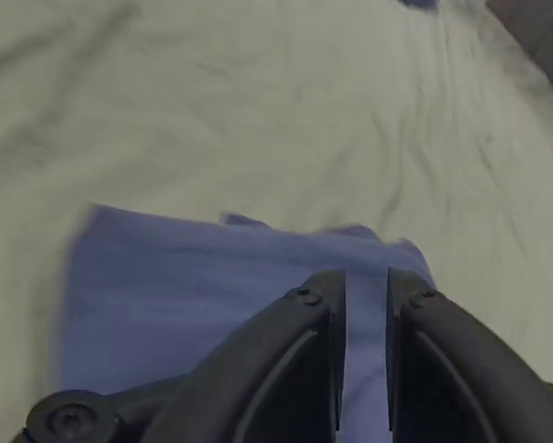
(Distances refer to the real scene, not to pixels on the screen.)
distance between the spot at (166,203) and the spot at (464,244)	10.8 inches.
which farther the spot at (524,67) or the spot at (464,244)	The spot at (524,67).
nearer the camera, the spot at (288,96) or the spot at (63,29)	The spot at (63,29).
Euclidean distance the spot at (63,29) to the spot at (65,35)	0.4 inches.
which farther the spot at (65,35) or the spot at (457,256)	The spot at (457,256).
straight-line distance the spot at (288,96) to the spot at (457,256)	8.8 inches.
